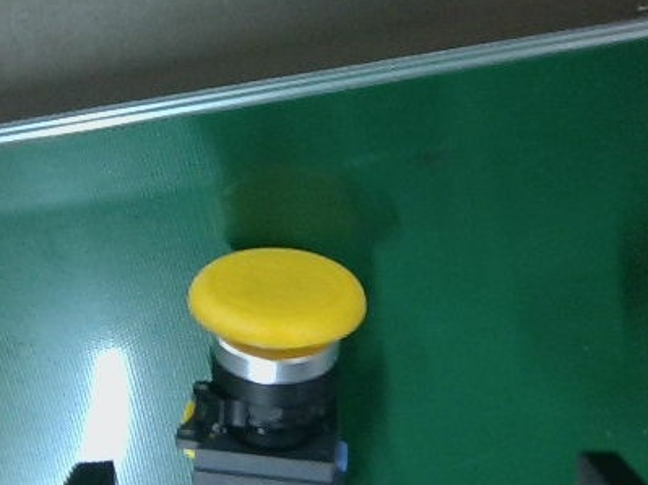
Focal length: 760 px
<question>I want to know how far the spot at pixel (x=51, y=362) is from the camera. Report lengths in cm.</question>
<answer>Close to 19.2 cm.</answer>
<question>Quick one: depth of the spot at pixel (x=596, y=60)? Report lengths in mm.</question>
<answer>165 mm from the camera.</answer>
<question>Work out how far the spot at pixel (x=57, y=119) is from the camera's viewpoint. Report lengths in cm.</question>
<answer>About 18.1 cm from the camera.</answer>
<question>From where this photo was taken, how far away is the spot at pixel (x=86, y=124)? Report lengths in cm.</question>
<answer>Around 17.2 cm.</answer>
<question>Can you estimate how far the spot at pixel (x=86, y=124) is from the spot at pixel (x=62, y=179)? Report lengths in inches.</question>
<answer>I'd say 0.6 in.</answer>
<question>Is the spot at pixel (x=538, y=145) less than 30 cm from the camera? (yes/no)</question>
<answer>Yes.</answer>
